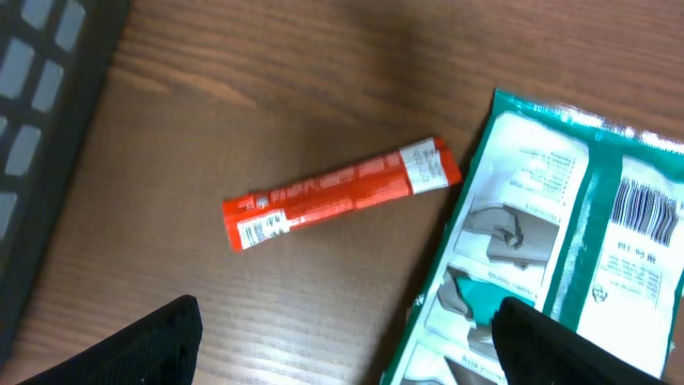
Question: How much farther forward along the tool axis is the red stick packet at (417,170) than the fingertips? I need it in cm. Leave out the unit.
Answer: 14.0

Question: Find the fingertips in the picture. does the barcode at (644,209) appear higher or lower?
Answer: higher

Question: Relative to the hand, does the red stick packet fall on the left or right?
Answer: right

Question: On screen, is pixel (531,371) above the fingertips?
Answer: no

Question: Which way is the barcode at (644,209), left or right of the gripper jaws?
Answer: right

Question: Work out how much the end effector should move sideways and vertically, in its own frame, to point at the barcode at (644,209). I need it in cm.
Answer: right 17.8 / down 2.6

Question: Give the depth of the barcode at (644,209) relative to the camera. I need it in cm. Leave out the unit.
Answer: 20.3

